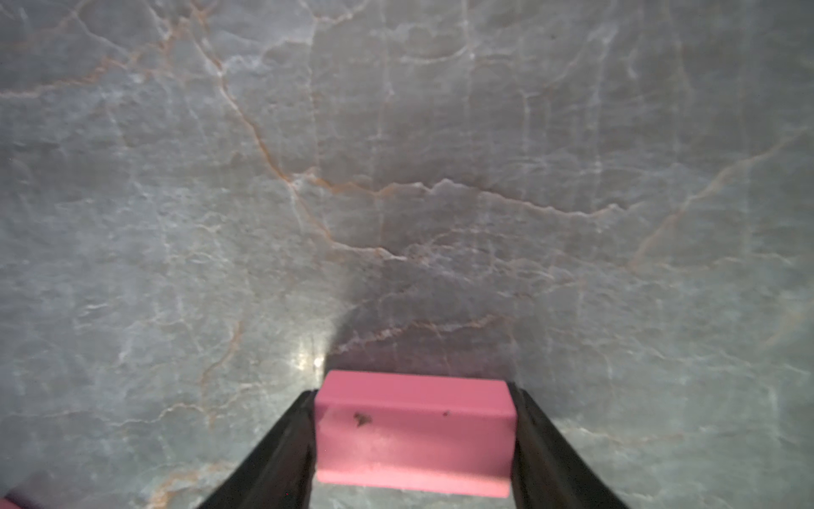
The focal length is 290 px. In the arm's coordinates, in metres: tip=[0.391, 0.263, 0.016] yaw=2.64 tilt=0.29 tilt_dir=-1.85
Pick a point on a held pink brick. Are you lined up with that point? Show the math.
Held pink brick: pixel (414, 440)
Spot straight below the gripper: (409, 411)
Gap right in the image ≈ 0.002 m
Gap up in the image ≈ 0.000 m
Image right, in the arm's axes = (cos(yaw), sin(yaw)) = (cos(2.64), sin(2.64)) = (-0.877, 0.481)
Image up, in the arm's axes = (-sin(yaw), cos(yaw)) = (-0.481, -0.877)
Move = gap right × image right + gap up × image up = 0.002 × (-0.877, 0.481) + 0.000 × (-0.481, -0.877) = (-0.002, 0.001) m
New position = tip + move = (0.391, 0.263) + (-0.002, 0.001) = (0.389, 0.264) m
Distance to move = √((-0.002)² + 0.001²) = 0.002 m
Lined up (within 0.02 m)? 0.002 < 0.02, so yes
